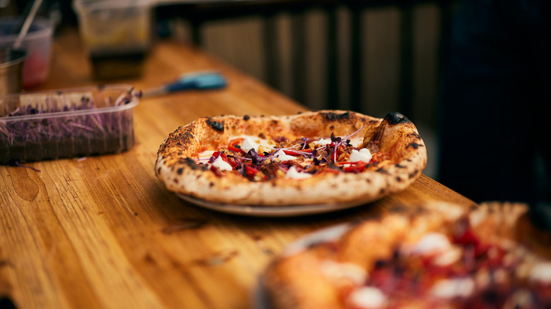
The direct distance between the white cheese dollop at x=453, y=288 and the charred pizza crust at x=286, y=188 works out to 184 mm.
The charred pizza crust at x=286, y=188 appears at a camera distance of 719 mm.
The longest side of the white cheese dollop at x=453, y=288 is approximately 34 mm.
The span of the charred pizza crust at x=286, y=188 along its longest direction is 267 mm.
